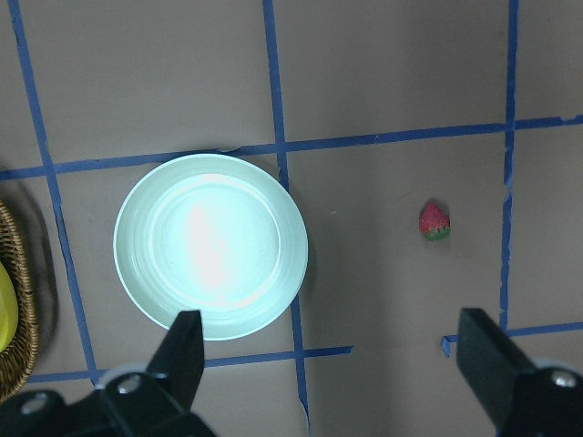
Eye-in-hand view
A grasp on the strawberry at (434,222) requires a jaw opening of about 4 cm.
